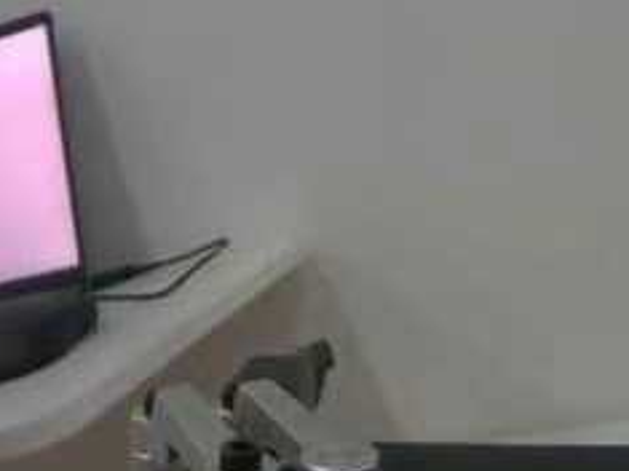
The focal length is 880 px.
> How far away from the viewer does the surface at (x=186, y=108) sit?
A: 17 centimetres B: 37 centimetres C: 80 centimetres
C
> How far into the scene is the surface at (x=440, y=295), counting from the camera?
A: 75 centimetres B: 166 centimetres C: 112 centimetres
A
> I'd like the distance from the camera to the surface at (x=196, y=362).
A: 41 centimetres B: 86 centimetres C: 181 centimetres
B
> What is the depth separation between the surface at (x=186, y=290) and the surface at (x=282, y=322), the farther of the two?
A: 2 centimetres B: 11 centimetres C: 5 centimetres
B
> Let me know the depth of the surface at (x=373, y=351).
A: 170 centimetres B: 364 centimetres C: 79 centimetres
C
